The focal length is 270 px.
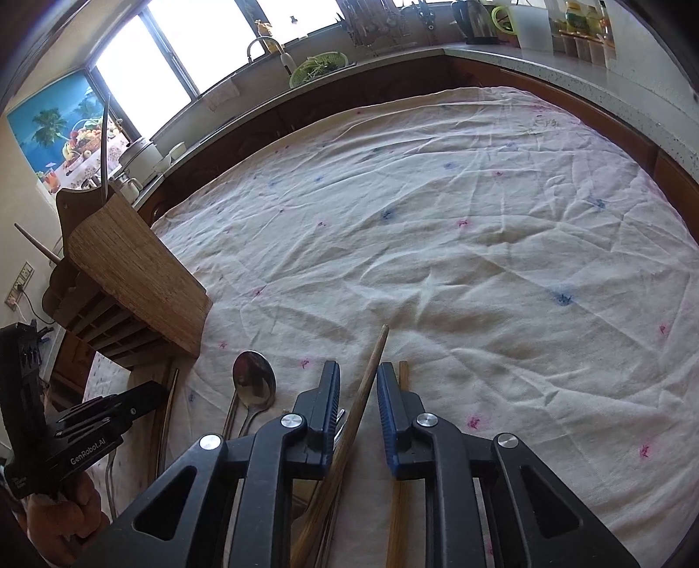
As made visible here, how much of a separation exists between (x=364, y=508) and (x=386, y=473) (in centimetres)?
2.0

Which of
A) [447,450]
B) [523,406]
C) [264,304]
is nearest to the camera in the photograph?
[447,450]

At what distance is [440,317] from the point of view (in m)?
0.133

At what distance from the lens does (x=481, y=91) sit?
0.267m

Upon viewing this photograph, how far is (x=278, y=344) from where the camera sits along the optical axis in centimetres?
16.1

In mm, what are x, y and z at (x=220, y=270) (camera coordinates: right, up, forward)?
(-133, 29, 242)

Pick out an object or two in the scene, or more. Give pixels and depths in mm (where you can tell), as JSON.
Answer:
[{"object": "spoon", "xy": [253, 384], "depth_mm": 138}, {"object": "tablecloth", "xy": [480, 218], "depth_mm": 159}, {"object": "long wooden chopstick", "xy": [371, 371]}]

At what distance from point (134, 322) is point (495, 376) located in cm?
22.6

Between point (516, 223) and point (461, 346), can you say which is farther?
point (516, 223)

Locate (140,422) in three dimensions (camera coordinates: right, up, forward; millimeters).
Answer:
(-196, -112, 167)

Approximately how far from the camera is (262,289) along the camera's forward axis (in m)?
0.198

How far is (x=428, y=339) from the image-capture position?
129 millimetres

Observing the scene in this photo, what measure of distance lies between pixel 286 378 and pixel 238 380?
0.030 metres

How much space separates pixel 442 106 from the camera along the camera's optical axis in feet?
0.904

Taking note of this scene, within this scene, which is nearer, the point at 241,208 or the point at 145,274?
the point at 145,274

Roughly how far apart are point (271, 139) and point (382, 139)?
3.079 feet

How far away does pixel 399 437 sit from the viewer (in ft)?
0.230

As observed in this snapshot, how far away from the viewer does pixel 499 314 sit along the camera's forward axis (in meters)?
0.120
